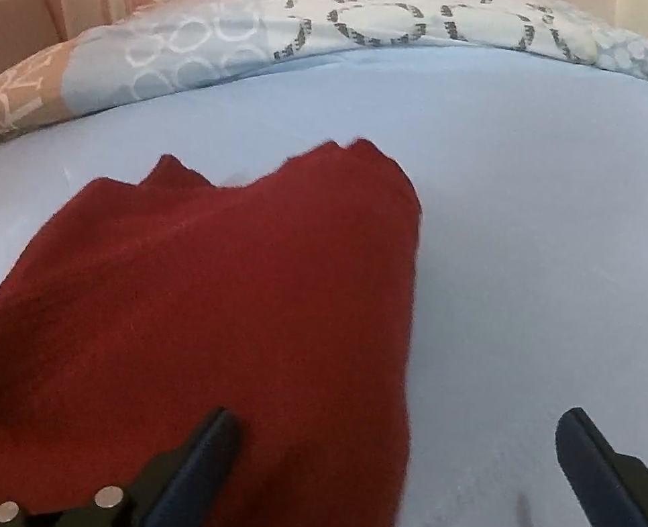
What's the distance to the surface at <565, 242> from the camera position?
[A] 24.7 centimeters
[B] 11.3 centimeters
[A]
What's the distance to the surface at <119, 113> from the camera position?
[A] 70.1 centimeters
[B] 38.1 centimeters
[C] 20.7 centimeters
[A]
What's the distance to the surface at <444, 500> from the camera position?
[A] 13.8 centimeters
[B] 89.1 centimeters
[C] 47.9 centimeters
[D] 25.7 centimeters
[A]
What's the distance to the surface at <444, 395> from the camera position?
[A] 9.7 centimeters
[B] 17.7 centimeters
[B]
